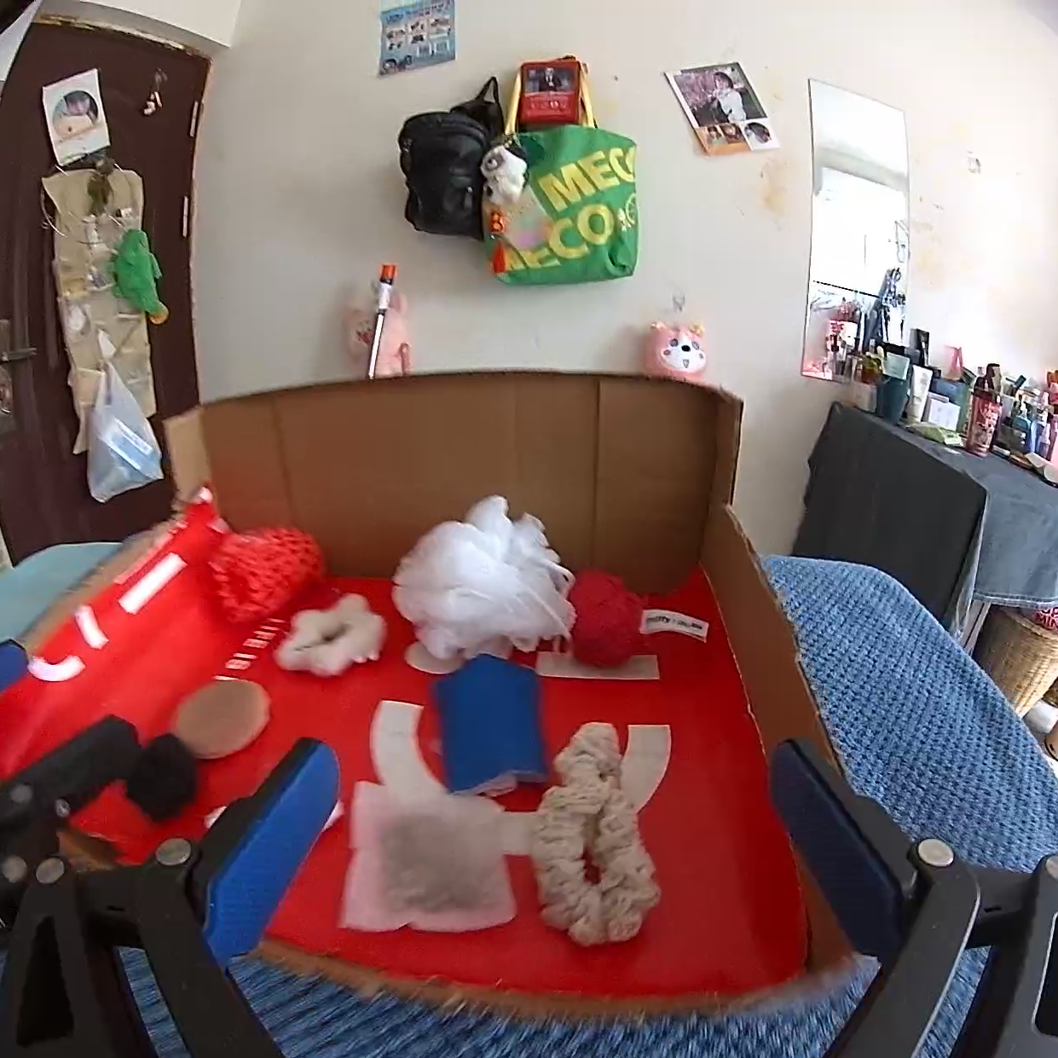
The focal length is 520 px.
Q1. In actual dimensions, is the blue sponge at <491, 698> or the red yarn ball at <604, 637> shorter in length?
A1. red yarn ball

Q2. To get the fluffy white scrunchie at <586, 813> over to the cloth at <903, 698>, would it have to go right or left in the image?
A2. right

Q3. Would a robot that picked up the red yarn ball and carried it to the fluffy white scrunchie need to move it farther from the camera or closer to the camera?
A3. closer

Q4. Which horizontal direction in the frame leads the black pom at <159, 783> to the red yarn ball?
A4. right

